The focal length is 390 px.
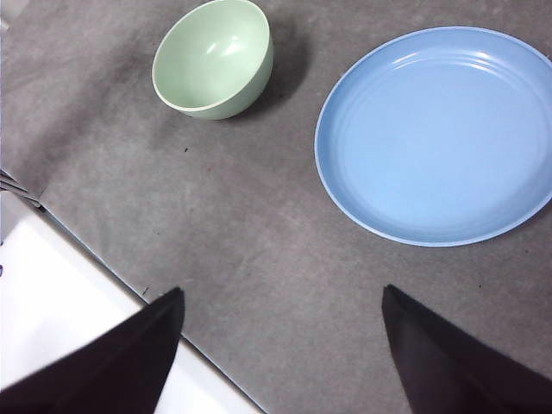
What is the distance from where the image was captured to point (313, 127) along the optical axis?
0.392 metres

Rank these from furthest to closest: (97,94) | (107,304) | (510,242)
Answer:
(97,94) → (107,304) → (510,242)

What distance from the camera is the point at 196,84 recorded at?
1.505 ft

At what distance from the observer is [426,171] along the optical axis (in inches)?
13.25

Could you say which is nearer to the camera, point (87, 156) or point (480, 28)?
point (480, 28)

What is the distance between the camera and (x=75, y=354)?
0.272 ft

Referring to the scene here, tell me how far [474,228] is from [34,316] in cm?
46.0

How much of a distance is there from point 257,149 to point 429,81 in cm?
17.8

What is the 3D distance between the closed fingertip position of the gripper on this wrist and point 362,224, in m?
0.213

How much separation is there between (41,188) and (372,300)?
439mm

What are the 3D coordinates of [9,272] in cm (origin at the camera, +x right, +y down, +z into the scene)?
(-33.1, 8.1, 47.2)

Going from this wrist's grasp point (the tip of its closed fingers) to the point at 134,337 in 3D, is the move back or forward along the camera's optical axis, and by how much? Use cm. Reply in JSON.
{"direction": "back", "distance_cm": 3.4}

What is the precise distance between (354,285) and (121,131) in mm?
347

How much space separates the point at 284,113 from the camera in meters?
0.411

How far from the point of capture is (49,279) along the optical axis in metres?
0.446

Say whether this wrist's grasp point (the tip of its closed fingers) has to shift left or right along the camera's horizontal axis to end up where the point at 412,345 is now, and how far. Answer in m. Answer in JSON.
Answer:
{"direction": "right", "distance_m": 0.032}

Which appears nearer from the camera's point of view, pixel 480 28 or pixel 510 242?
pixel 510 242

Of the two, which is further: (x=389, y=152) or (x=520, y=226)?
(x=389, y=152)

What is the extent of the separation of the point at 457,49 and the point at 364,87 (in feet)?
0.295

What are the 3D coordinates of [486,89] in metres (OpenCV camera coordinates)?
(0.177, -0.102, 0.342)

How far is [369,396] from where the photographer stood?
29.6cm

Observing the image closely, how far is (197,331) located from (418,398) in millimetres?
297

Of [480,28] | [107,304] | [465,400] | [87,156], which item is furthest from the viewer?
[87,156]

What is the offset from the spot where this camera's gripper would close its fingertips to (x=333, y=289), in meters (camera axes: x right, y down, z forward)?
(0.042, 0.042, 0.209)

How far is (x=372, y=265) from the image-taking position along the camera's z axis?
12.88 inches

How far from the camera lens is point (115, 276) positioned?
42.2cm

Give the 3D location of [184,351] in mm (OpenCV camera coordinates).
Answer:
(-91, 135, 360)
